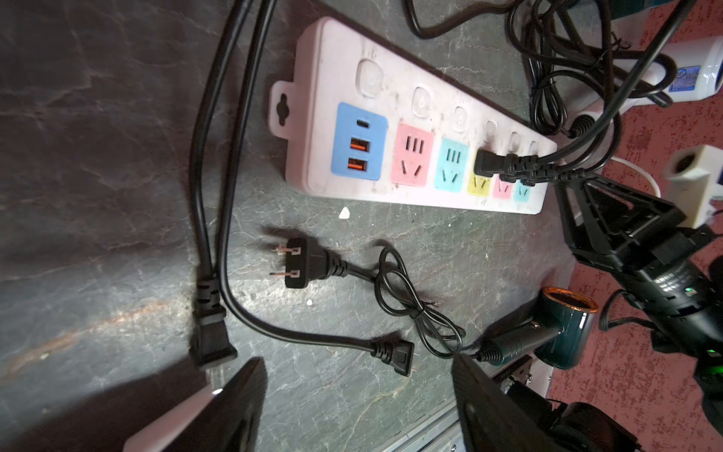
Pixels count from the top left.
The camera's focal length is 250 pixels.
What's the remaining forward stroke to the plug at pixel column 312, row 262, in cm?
6.5

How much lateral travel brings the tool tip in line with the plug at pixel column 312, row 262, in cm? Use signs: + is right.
-2.8

